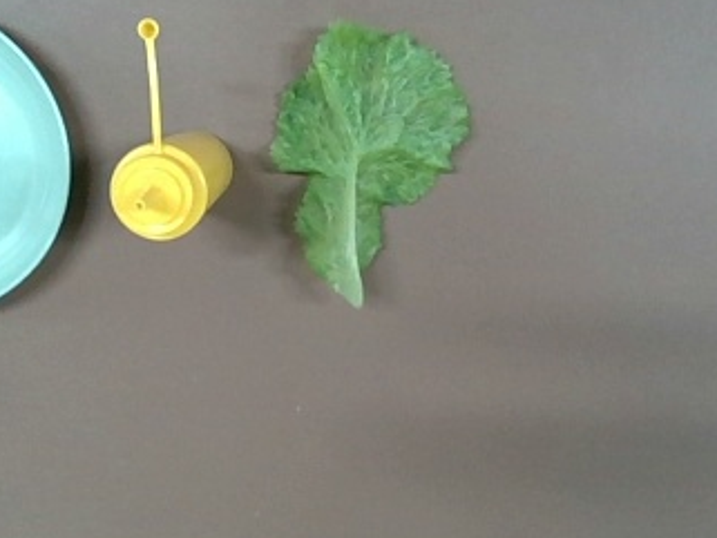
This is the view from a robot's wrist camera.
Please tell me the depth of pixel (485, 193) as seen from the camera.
22.4 inches
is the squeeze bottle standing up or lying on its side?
standing upright
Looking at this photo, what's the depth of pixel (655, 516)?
24.3 inches
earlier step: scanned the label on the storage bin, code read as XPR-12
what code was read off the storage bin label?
XPR-12
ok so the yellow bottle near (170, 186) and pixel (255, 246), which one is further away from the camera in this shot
pixel (255, 246)
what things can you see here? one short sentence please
there's part of a teal plate, a yellow squeeze bottle and a green lettuce leaf on a brownish surface.
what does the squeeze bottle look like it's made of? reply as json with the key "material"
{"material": "plastic"}
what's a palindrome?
it's a word or phrase that reads the same forwards and backwards, like 'level'.
